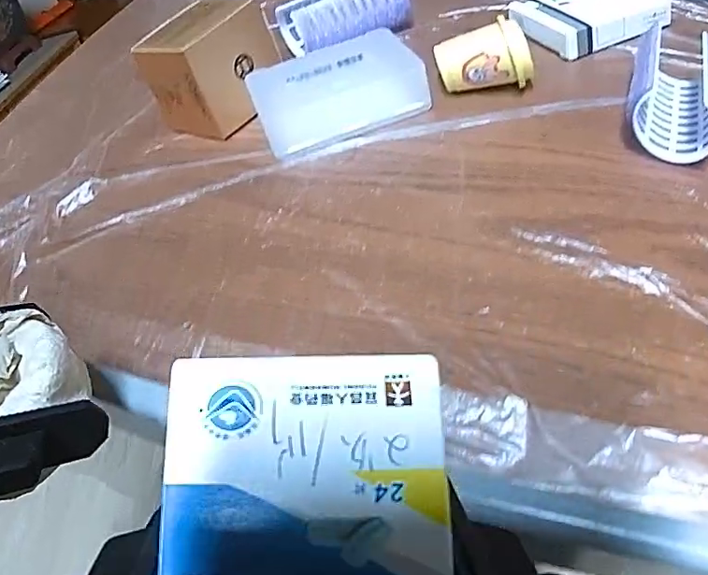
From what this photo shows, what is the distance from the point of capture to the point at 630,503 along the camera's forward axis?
13.9 centimetres

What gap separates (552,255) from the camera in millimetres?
198

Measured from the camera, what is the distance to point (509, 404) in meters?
0.167

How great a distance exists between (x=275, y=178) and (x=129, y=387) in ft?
0.398

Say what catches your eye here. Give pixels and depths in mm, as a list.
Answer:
- Naproxen Sodium tablet box [308, 561]: 75 mm

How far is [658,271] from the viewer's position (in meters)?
0.185

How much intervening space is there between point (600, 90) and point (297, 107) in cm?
14.8

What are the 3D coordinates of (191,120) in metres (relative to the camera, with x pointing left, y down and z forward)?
(0.084, -0.090, 0.288)

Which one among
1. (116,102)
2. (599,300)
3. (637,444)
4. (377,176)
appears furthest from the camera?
(116,102)

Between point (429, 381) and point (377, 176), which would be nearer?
point (429, 381)

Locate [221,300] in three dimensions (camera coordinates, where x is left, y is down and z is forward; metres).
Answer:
(0.051, 0.005, 0.218)

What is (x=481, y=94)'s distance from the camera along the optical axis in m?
0.268

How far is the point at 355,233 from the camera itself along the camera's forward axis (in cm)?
22.5

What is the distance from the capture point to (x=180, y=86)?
267 mm

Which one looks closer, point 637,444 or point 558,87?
point 637,444

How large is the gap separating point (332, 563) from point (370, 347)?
0.385ft

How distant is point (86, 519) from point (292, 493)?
3.804ft

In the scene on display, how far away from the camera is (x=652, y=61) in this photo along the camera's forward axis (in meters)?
0.208
